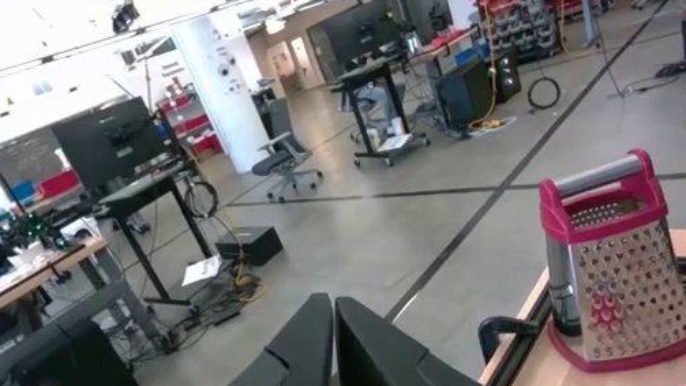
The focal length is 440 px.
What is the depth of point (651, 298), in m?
0.502
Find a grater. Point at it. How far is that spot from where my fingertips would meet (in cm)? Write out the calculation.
Where the fingertips would meet: pixel (332, 313), depth ~ 11.0 cm
Grater: pixel (622, 328), depth ~ 51.8 cm
Forward = object depth - fingertip depth = 51.8 - 11.0 = 40.8 cm
Right of the fingertips ~ 38.2 cm
Down from the fingertips ~ 9.0 cm
Total distance = sqrt(forward**2 + right**2 + down**2) = sqrt(40.8**2 + 38.2**2 + 9.0**2) = 56.6 cm
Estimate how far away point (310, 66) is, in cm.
581.1
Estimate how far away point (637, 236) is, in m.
0.483
